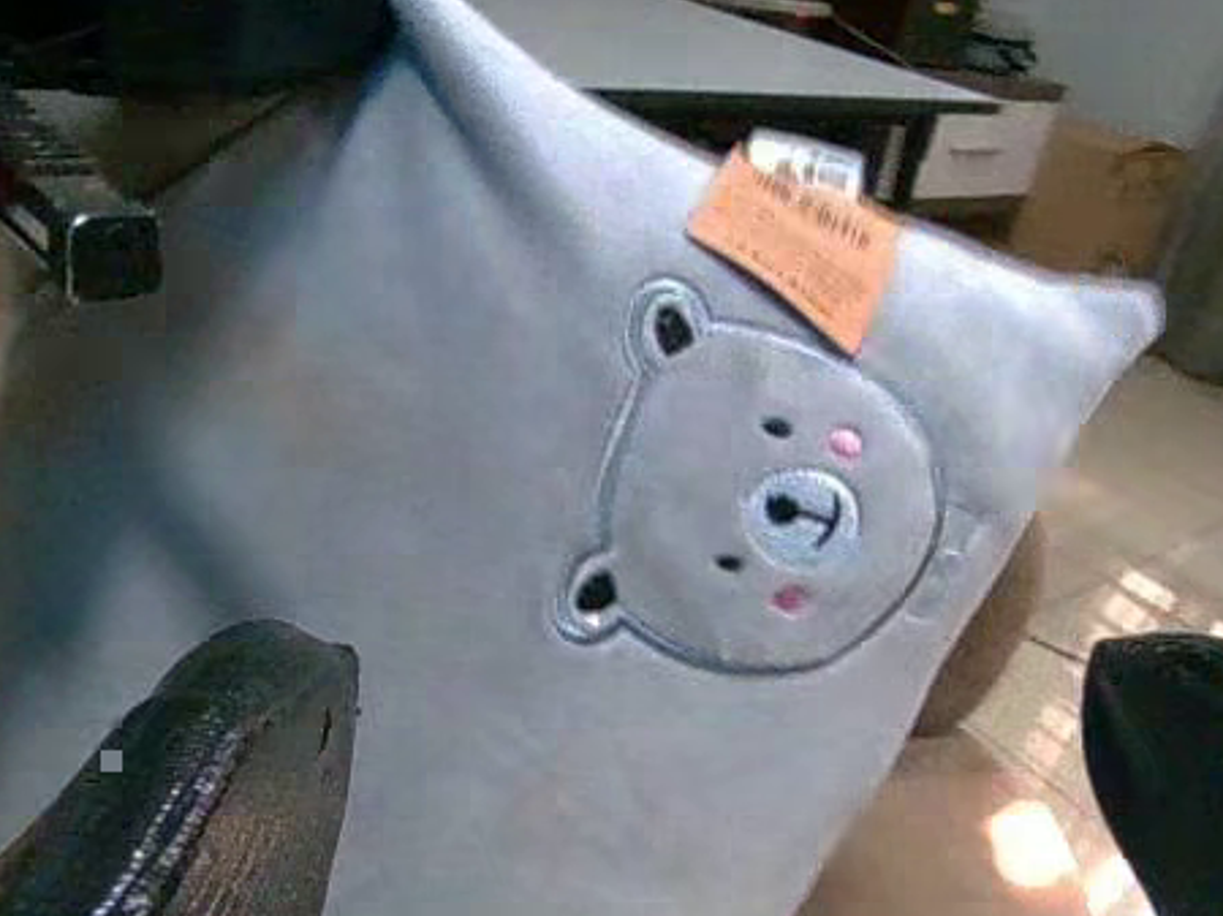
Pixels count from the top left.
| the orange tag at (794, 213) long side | 1.7 inches |
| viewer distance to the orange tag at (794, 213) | 9.0 inches |
